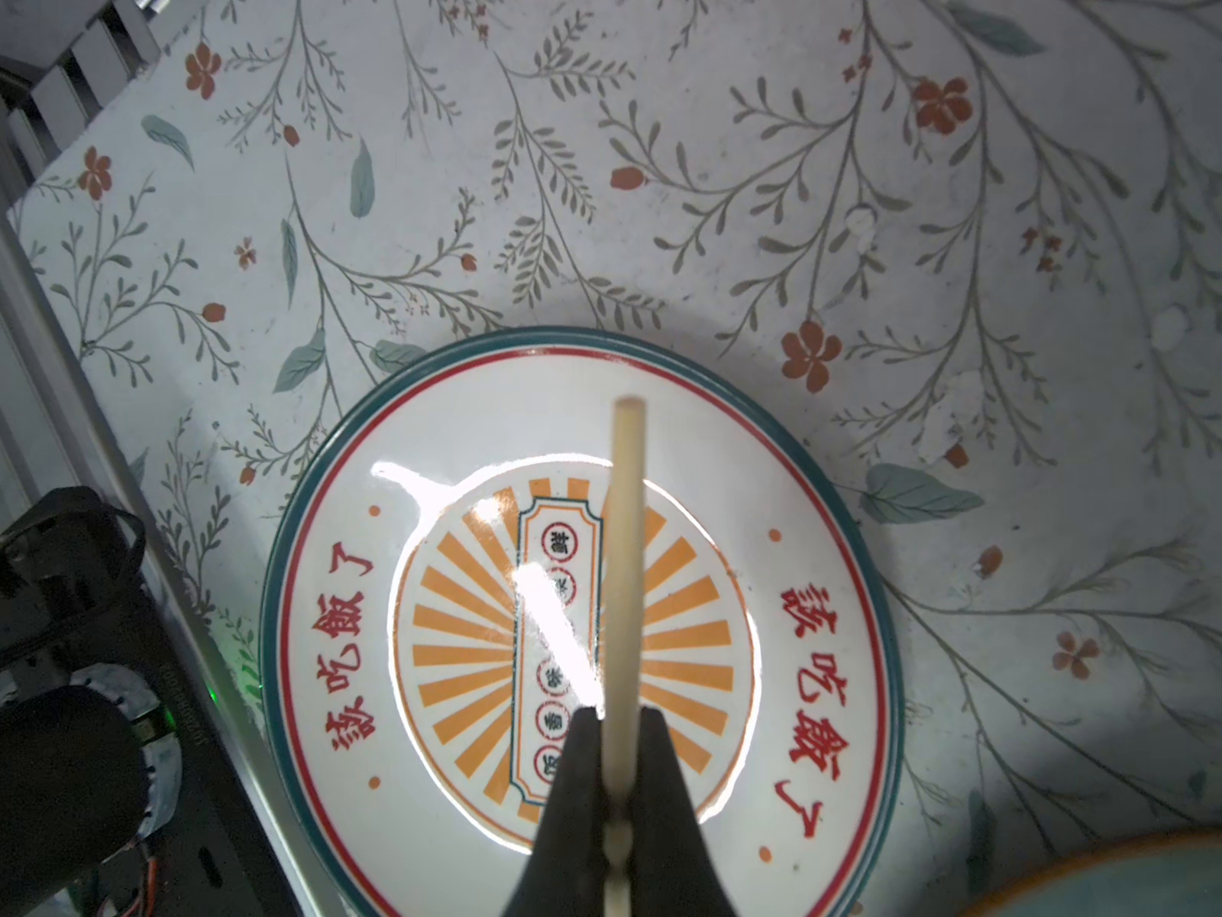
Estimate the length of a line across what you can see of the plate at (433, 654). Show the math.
Real span ≈ 19.9 cm
Opposite edges: (263, 622), (889, 622)
Apparent span = 889 − 263 = 626 px
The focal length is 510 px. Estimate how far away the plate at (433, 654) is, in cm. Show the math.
Depth = focal length × real span ÷ apparent span = 510 × 19.9 ÷ 626 = 16.2 cm
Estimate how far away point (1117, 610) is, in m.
0.14
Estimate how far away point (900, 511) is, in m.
0.15
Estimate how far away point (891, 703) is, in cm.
13.9
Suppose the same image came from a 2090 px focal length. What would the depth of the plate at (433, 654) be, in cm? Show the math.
Depth = focal length × real span ÷ apparent span = 2090 × 19.9 ÷ 626 = 66.4 cm
